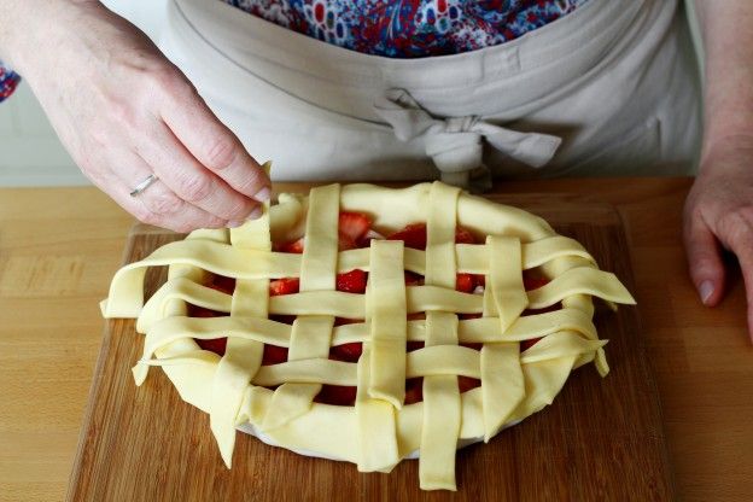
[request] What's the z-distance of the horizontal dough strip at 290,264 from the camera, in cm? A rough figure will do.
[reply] About 96 centimetres
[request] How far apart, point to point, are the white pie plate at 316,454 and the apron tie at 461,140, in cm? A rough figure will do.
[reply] About 27 centimetres
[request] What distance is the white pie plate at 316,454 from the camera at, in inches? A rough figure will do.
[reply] About 35 inches
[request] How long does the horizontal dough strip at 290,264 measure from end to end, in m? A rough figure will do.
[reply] About 0.29 metres
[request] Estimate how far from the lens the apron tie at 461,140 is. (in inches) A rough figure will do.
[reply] About 42 inches
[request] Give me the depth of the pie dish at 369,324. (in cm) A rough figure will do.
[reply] About 92 centimetres
